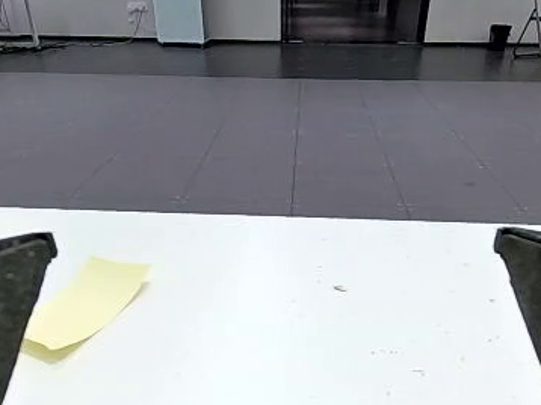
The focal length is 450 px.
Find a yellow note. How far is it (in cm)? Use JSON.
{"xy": [86, 302], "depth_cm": 29.6}
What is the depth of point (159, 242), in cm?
36.6
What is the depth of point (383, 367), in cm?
25.8
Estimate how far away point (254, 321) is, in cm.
29.0
